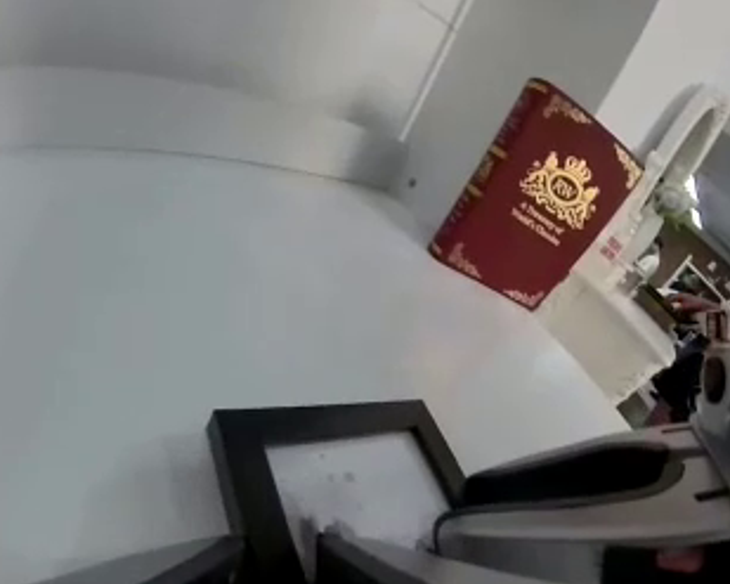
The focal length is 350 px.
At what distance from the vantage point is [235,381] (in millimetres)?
159

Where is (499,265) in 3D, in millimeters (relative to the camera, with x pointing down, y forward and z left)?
(-33, 439, -161)

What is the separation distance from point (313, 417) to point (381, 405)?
3.4 centimetres

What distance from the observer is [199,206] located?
0.28m

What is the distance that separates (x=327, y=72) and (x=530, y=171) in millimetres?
285

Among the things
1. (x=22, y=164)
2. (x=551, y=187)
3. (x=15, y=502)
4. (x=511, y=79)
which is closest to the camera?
(x=15, y=502)

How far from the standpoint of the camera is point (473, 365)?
0.935 ft

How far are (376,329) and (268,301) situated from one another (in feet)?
0.26

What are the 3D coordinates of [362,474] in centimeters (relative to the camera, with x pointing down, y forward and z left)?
(6.9, 12.6, -0.1)

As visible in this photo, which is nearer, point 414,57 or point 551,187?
point 551,187

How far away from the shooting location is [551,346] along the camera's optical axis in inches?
16.46

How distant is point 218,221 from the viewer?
0.28m

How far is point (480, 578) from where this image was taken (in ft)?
0.21

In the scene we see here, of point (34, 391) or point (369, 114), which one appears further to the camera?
point (369, 114)

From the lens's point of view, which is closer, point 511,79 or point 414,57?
point 511,79

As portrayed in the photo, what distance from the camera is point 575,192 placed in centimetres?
39.3

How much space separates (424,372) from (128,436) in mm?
187

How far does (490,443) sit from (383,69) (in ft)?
1.67

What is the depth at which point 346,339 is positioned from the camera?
0.23m

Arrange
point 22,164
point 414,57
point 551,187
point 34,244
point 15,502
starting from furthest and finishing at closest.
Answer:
point 414,57, point 551,187, point 22,164, point 34,244, point 15,502

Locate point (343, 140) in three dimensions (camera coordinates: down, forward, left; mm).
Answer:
(-213, 501, 24)

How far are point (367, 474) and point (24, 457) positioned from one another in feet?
0.43

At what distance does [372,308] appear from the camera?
0.908 feet
